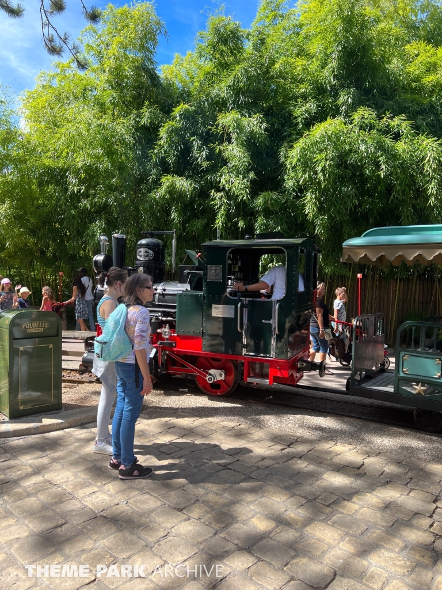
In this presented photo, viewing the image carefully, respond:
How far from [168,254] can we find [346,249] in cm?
531

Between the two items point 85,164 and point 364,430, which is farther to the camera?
point 85,164

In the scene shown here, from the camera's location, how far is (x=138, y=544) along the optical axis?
261cm

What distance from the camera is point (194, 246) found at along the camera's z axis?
982 centimetres

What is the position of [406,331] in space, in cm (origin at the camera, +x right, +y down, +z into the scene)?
(435, 86, 1045)

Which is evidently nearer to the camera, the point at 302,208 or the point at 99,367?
the point at 99,367

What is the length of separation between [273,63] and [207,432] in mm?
8953

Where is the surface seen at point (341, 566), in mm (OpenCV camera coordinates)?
(669, 1503, 2465)

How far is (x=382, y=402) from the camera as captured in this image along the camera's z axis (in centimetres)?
582

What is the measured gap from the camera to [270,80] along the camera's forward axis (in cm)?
1020

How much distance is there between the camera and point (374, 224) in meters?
9.00

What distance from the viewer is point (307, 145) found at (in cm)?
838

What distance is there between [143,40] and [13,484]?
1060 centimetres

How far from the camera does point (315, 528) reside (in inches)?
111

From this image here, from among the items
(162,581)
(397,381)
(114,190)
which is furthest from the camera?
(114,190)

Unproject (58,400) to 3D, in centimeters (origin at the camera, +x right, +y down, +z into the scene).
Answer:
(-175, 114, 481)

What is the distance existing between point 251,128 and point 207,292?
15.9 feet

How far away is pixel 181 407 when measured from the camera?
17.7ft

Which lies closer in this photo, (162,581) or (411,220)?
(162,581)

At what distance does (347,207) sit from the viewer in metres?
8.60

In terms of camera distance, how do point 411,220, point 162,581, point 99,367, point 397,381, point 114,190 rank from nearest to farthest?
point 162,581 → point 99,367 → point 397,381 → point 411,220 → point 114,190

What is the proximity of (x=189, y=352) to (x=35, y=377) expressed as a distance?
6.33 ft

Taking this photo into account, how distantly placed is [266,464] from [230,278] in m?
2.58
